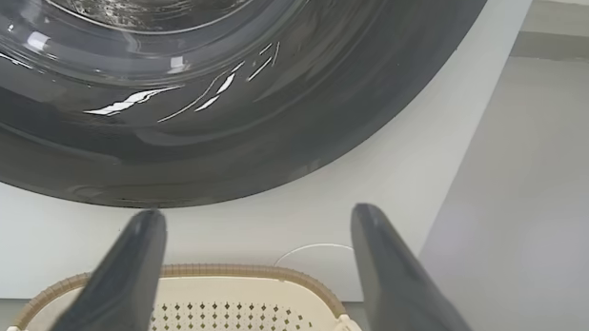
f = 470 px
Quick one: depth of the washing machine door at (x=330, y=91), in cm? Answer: 31.8 cm
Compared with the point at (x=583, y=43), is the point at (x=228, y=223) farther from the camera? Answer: No
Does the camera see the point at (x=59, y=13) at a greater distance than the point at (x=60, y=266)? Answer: No
